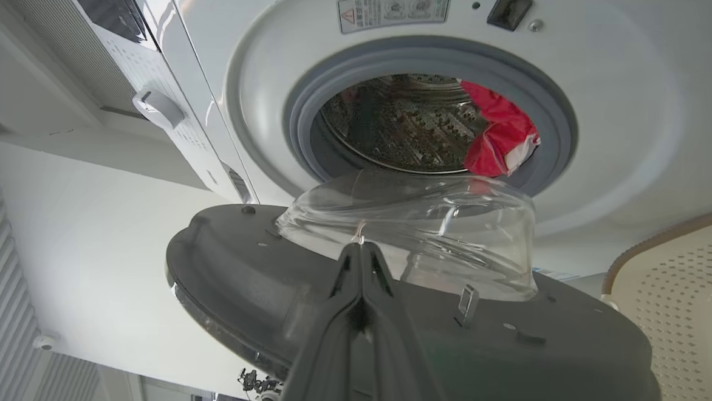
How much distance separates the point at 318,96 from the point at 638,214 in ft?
1.290

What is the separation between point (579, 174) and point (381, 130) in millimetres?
425

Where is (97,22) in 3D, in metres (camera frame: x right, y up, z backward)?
(-0.227, 0.158, -0.263)

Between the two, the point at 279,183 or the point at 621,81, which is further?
the point at 279,183

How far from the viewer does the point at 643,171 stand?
29.4cm

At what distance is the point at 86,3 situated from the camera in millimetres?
248

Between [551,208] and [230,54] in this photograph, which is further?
[551,208]

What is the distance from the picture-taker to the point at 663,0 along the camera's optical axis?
16.1cm

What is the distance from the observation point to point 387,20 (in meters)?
0.229

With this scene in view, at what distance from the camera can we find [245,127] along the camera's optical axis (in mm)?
365

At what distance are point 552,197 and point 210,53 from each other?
1.368 ft

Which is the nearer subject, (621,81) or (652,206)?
(621,81)

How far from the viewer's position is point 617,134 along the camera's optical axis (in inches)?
10.80

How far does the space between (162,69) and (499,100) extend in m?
0.362

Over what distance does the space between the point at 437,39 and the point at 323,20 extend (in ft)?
0.286

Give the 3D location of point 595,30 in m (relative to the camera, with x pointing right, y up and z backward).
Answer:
(0.156, 0.111, -0.199)

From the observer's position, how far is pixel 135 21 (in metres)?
0.250

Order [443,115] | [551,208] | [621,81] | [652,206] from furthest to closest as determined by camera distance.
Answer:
[443,115] → [551,208] → [652,206] → [621,81]

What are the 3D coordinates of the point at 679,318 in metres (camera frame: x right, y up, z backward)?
(0.464, -0.167, -0.395)

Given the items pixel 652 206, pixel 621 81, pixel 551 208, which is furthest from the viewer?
pixel 551 208

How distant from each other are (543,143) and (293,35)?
0.254 meters

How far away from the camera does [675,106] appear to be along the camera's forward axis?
8.56 inches

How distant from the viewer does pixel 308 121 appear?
0.347m
